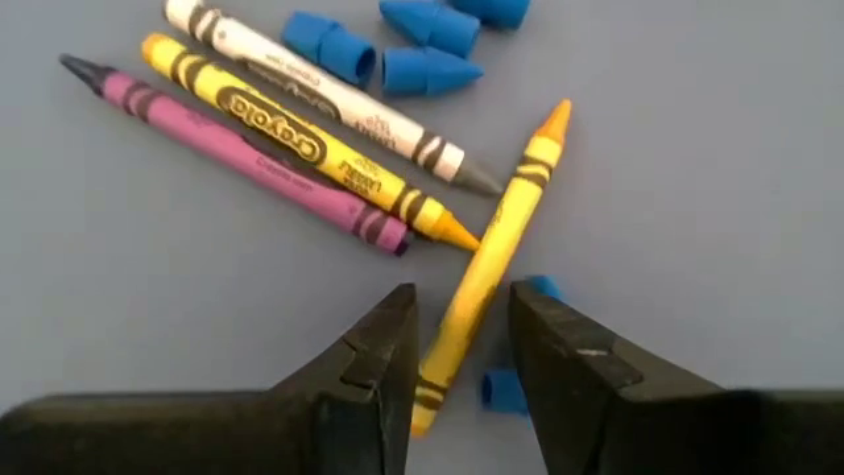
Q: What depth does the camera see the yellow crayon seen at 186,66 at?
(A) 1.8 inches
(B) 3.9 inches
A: B
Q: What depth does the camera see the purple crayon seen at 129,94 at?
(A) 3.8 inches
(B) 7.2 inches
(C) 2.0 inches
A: A
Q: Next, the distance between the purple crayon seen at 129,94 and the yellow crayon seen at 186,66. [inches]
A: 0.6 inches
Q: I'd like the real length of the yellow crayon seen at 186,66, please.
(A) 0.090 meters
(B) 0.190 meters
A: A
